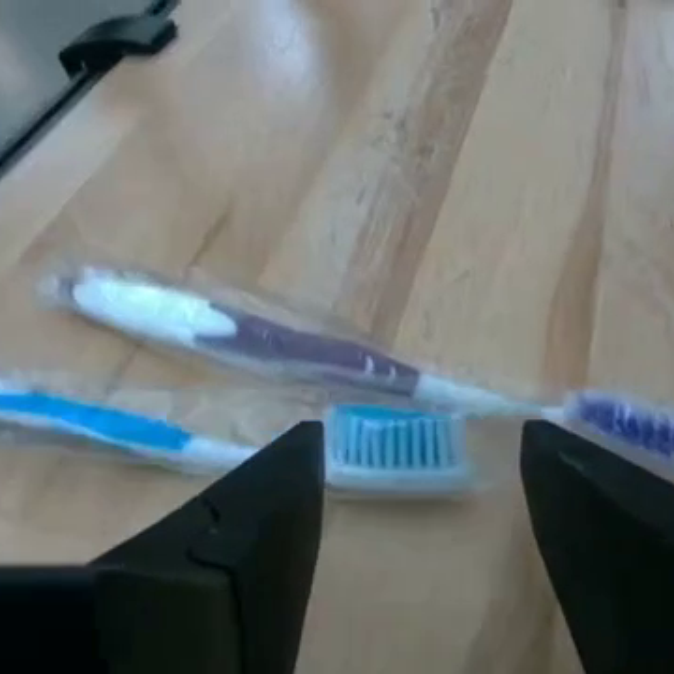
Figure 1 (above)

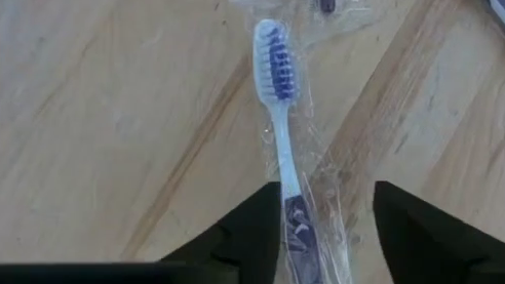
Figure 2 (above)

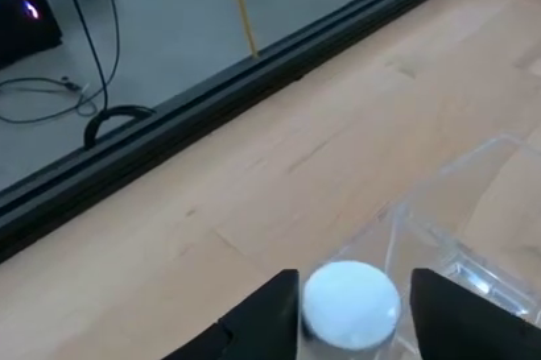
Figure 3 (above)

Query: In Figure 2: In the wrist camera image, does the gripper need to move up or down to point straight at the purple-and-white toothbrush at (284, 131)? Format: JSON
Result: {"result": "up"}
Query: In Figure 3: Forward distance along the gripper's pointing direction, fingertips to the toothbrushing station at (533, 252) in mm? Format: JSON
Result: {"result_mm": 102}
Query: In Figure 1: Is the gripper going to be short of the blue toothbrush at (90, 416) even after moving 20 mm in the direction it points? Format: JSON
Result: {"result": true}
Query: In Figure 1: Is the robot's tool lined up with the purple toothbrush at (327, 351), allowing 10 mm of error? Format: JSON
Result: {"result": false}
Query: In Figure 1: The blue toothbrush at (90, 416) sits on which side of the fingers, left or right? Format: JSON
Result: {"result": "left"}
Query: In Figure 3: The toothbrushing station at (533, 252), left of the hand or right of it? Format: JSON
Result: {"result": "right"}
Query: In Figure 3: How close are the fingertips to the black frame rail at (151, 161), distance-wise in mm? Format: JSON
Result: {"result_mm": 188}
